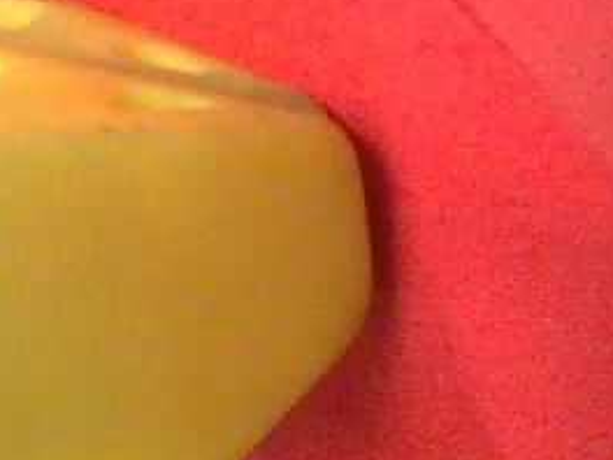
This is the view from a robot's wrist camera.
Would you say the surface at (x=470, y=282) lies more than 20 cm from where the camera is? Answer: no
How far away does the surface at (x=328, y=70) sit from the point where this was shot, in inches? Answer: That's 2.5 in.
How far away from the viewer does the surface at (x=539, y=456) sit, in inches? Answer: It's roughly 2.4 in from the lens.
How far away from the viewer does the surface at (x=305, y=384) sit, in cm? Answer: The surface at (x=305, y=384) sits about 6.0 cm away.
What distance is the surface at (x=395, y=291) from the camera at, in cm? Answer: About 6.6 cm from the camera.
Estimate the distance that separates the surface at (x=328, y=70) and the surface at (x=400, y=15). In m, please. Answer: 0.007 m or so.
